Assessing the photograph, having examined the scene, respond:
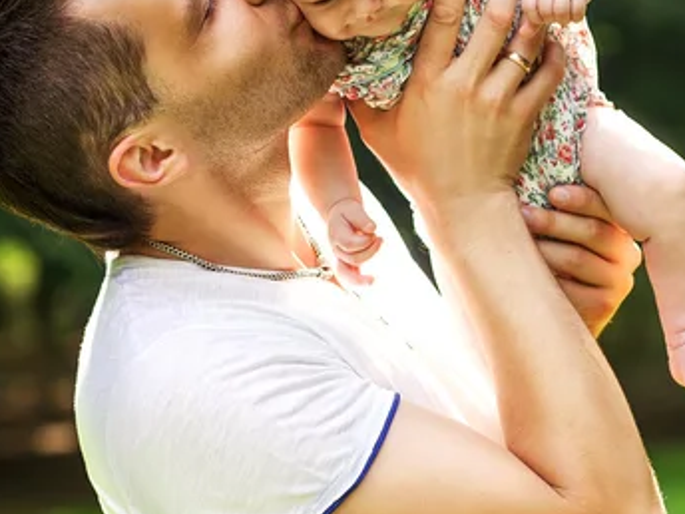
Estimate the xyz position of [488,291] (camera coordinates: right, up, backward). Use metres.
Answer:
(0.20, -0.05, -2.34)

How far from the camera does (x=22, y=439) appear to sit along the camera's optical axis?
18645mm

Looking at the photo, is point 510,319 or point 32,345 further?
point 32,345

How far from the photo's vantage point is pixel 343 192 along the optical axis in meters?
2.68

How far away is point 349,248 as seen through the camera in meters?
2.57

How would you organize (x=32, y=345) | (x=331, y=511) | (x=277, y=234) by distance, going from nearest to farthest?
1. (x=331, y=511)
2. (x=277, y=234)
3. (x=32, y=345)

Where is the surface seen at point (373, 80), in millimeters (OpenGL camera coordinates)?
(45, 259, -2545)

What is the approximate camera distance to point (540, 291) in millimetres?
2337

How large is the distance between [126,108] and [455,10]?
0.54 meters

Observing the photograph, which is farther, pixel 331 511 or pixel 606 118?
pixel 606 118

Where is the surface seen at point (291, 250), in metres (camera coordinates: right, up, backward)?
(-0.07, 0.01, -2.51)

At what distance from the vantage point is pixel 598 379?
7.44 ft

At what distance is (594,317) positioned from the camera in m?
2.62

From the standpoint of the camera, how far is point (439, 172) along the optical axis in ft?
8.08

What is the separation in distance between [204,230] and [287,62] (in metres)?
0.26

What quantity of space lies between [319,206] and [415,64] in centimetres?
28

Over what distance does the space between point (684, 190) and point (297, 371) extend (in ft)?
2.53

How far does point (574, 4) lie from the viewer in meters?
2.47

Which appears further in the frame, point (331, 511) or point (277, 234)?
point (277, 234)

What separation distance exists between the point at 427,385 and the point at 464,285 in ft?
0.48

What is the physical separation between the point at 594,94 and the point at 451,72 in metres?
0.33

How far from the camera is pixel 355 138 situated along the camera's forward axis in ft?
38.4

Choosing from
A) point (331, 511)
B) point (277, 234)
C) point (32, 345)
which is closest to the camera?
point (331, 511)
